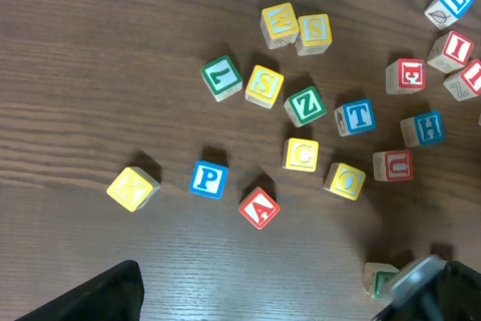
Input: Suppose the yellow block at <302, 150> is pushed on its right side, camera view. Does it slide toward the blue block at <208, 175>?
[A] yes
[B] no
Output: [A] yes
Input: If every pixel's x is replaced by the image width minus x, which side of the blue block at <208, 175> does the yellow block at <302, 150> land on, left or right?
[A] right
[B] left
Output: [B] left
